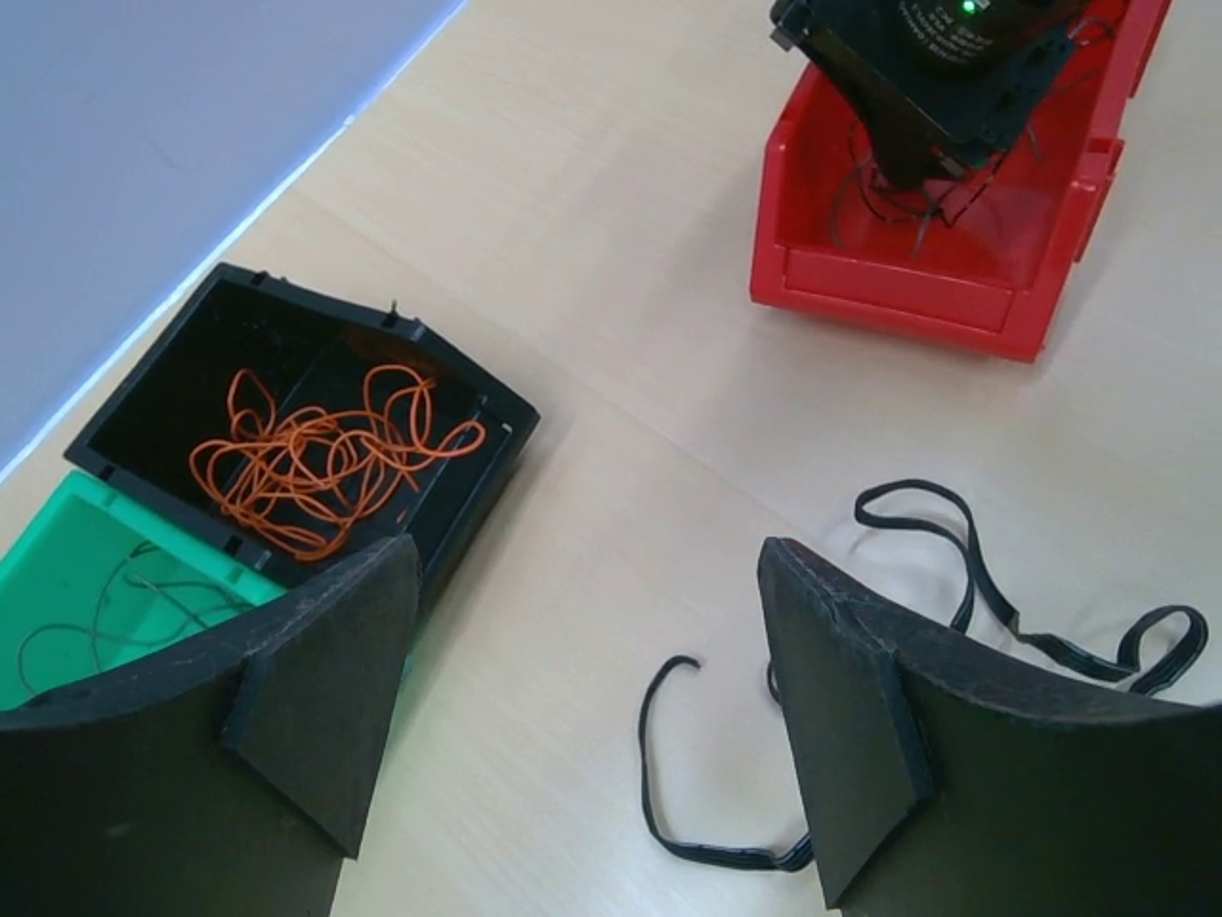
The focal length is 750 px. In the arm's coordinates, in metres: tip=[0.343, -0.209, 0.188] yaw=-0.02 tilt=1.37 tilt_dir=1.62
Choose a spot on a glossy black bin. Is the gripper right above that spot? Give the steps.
Glossy black bin: pixel (312, 344)
Where the gripper would land: (737, 697)
Gap right in the image ≈ -0.204 m
Gap up in the image ≈ 0.185 m
Image right, in the arm's axes = (cos(yaw), sin(yaw)) = (cos(-0.02), sin(-0.02)) = (1.000, -0.020)
Image up, in the arm's axes = (-sin(yaw), cos(yaw)) = (0.020, 1.000)
Move = gap right × image right + gap up × image up = -0.204 × (1.000, -0.020) + 0.185 × (0.020, 1.000) = (-0.200, 0.189) m
Target = tip + move = (0.343, -0.209) + (-0.200, 0.189) = (0.143, -0.020) m
Distance to move = √((-0.200)² + 0.189²) = 0.275 m
Lined up (within 0.02 m)? 0.275 ≥ 0.02, so no
